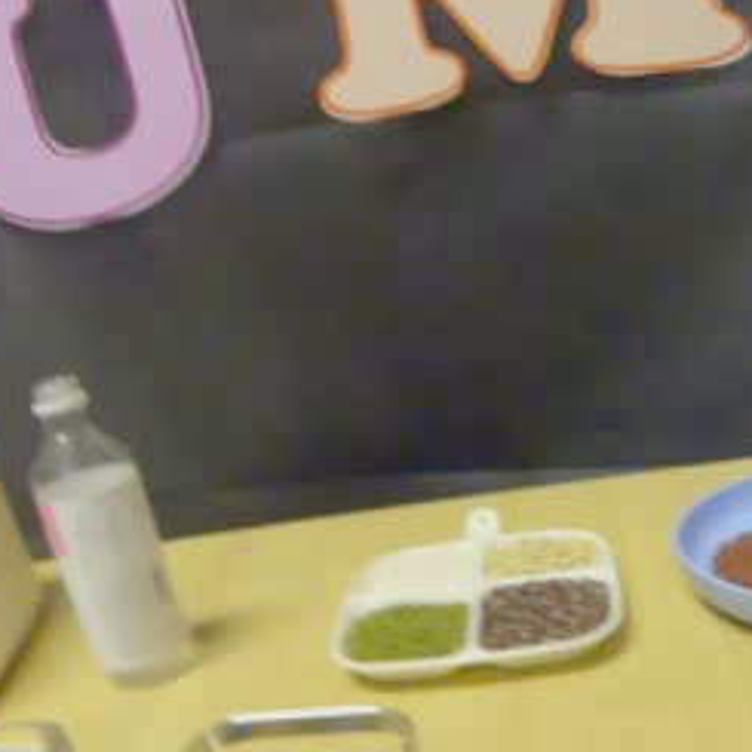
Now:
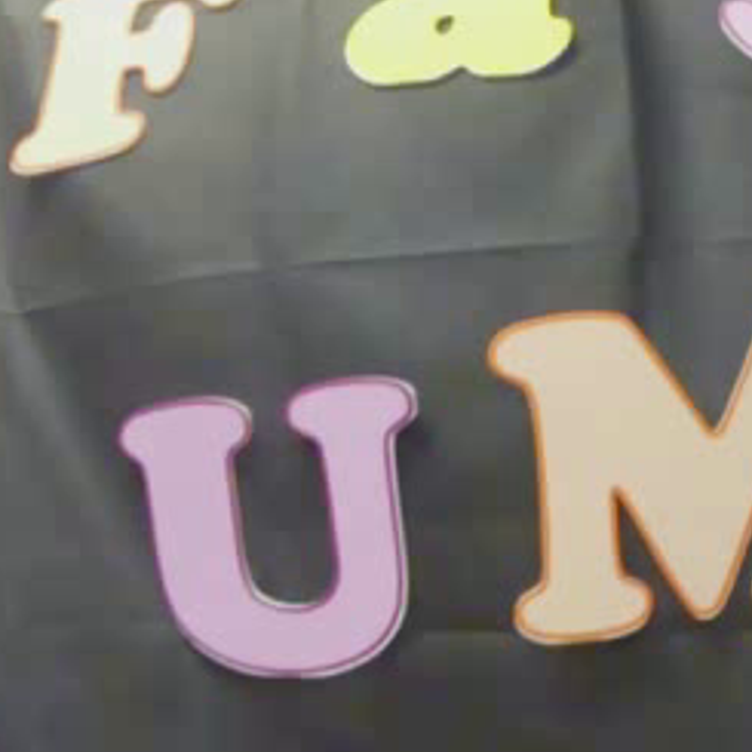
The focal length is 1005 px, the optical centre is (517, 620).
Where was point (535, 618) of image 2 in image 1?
[342, 98]
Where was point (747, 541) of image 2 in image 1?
[559, 7]
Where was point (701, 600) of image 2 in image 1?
[517, 63]
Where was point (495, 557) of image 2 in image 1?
[294, 53]
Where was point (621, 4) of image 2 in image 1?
out of view
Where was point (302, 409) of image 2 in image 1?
out of view
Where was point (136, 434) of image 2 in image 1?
out of view
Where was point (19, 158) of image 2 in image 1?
out of view
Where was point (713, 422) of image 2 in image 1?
out of view
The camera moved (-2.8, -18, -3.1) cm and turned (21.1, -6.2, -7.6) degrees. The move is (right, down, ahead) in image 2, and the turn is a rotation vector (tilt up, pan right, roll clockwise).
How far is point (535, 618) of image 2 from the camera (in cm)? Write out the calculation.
In image 1: (342, 98)
Lens distortion: too large to triangulate
Depth ≈ 83.4 cm
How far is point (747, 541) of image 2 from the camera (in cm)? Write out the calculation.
In image 1: (559, 7)
Lens distortion: too large to triangulate
Depth ≈ 79.6 cm
